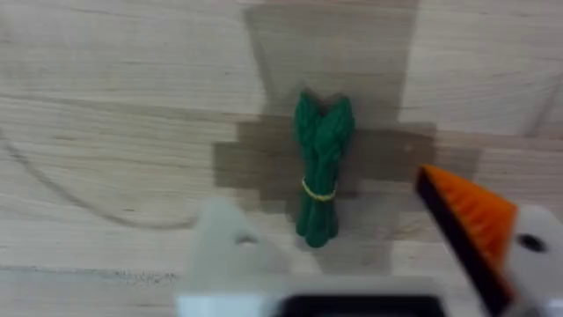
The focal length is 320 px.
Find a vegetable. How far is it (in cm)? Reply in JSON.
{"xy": [320, 169], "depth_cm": 17.7}
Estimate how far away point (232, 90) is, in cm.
17.6
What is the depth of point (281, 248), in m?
0.240
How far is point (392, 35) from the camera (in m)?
0.164
